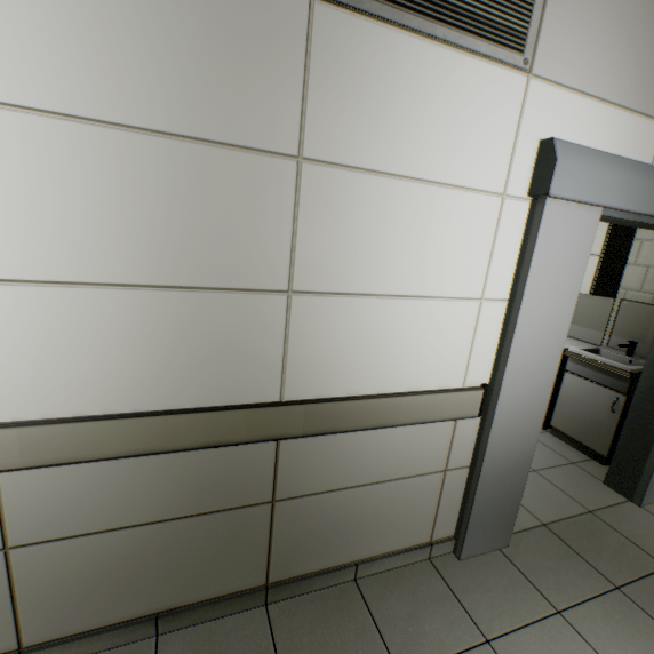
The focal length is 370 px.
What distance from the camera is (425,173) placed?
1541 millimetres

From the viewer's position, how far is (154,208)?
1.23 m

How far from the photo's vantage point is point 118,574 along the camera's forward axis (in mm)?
1557

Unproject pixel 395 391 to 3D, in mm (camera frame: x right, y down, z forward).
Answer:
(338, 319, 1805)

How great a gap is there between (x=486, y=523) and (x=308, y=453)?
1.32m

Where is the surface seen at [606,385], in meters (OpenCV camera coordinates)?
(2.58, 0.54, 3.34)

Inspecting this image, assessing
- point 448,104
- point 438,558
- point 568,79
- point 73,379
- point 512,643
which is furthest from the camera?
point 438,558

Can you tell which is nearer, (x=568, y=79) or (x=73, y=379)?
(x=73, y=379)

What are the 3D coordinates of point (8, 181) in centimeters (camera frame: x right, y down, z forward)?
(-93, -43, 109)

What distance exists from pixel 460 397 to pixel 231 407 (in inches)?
45.7

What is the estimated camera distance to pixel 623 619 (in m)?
1.97

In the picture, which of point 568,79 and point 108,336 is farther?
point 568,79

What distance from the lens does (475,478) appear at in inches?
83.2

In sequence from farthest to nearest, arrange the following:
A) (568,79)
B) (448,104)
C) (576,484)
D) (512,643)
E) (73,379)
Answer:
(576,484) → (512,643) → (568,79) → (448,104) → (73,379)

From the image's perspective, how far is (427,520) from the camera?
84.9 inches

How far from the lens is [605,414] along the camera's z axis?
132 inches

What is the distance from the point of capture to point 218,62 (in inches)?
46.6

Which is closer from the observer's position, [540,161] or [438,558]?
[540,161]

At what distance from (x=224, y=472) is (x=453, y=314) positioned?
1292 mm

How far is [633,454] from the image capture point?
292 centimetres

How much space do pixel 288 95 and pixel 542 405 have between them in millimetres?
2045

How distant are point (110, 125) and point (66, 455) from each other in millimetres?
1117

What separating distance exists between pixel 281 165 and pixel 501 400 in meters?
1.62
